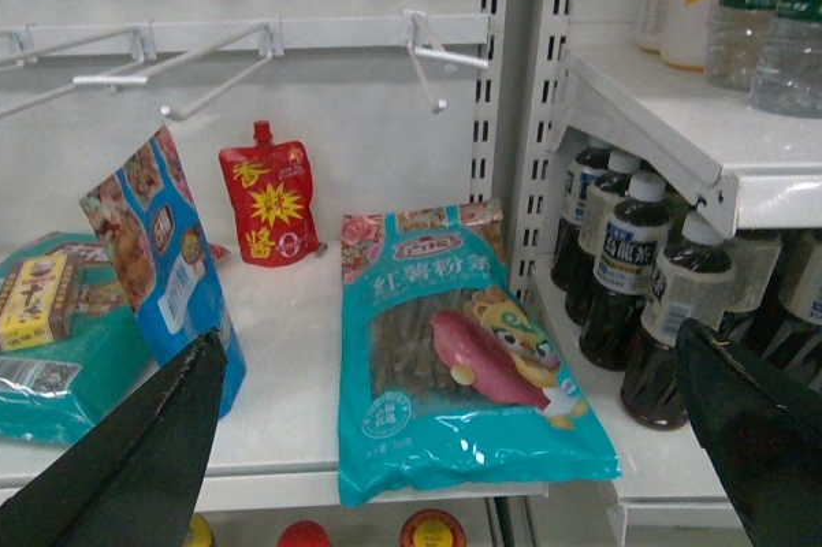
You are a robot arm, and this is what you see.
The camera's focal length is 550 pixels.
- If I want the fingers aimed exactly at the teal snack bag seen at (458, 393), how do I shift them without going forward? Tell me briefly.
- Approximately 4.2 cm right and 25.5 cm down.
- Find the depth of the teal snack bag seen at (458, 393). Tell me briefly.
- It's roughly 42.6 cm from the lens.
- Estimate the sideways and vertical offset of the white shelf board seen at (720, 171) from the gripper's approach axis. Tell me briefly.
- Shift 17.4 cm right and 5.6 cm down.
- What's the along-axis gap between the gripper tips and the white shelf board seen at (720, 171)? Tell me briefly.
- 20.3 cm forward.
